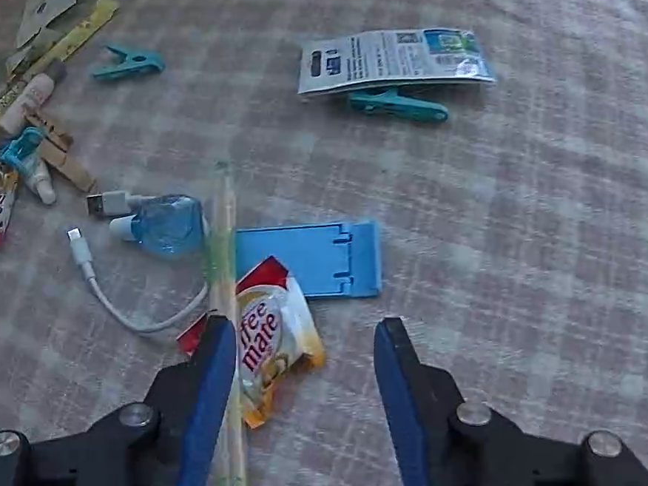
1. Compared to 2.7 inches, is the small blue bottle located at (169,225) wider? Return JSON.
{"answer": false}
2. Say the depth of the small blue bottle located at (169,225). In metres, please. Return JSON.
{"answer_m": 0.225}
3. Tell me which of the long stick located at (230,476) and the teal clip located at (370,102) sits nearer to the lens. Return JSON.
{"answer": "long stick"}
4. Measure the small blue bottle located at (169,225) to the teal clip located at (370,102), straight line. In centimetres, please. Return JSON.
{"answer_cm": 12.3}
